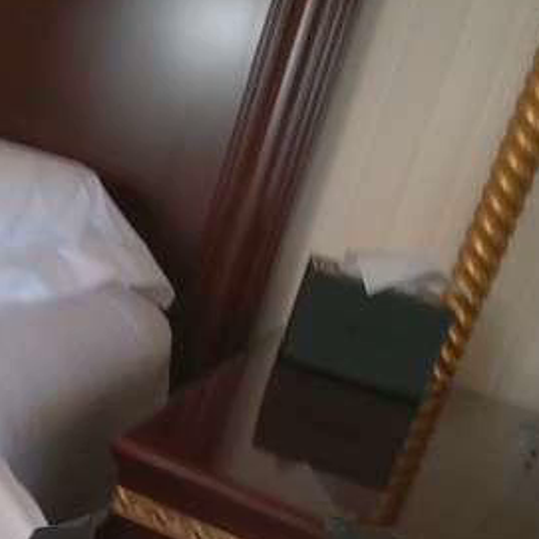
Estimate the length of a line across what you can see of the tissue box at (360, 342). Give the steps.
Physical size ≈ 9.6 cm
Edge pixels: (346, 381), (380, 292)
Apparent size = √((380 - 346)² + (381 - 292)²) = 95 px
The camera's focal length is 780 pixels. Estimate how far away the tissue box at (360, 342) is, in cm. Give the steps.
Depth = focal length × physical size / apparent size = 780 × 9.6 / 95 = 78.8 cm
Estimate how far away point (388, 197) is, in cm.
95.3
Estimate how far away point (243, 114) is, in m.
0.897
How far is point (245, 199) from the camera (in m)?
0.929
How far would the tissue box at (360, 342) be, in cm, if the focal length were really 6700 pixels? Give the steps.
Depth = focal length × physical size / apparent size = 6700 × 9.6 / 95 = 677.1 cm
